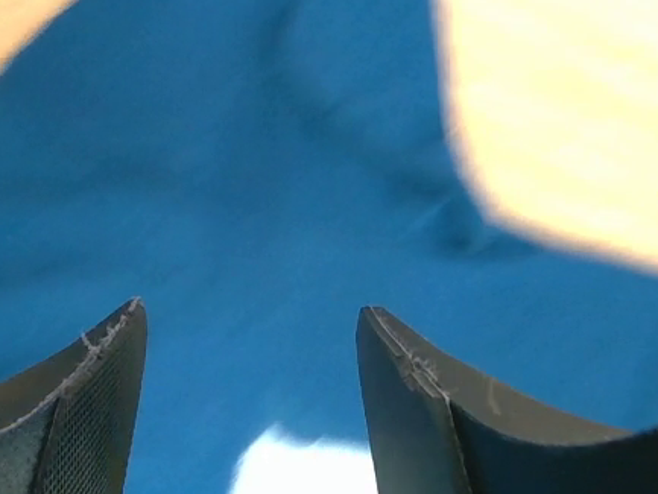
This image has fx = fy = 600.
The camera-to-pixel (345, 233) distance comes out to 25.5 centimetres.
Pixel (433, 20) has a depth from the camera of 25.1 centimetres.
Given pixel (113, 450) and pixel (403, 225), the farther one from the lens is pixel (403, 225).
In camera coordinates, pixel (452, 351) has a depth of 28.4 centimetres.
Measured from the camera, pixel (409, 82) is 25.2 centimetres away.
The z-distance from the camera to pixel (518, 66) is 26.8 centimetres.
